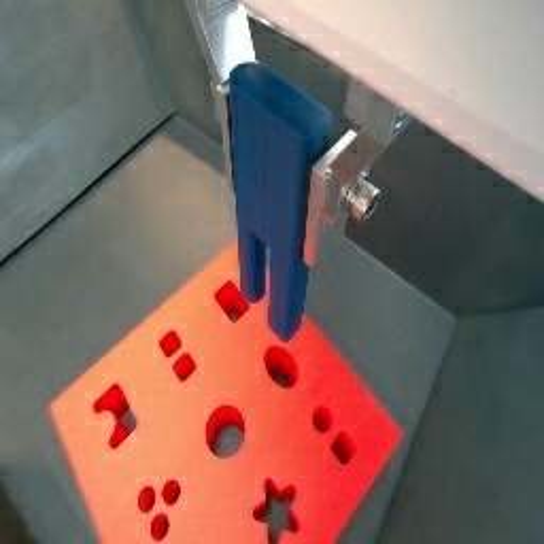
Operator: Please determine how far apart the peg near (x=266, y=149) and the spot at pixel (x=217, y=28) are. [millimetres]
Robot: approximately 38 mm
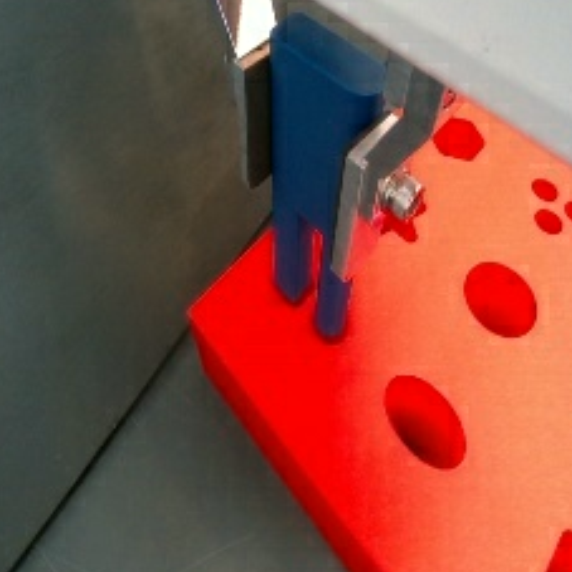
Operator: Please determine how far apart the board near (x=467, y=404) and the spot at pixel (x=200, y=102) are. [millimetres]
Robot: approximately 201 mm
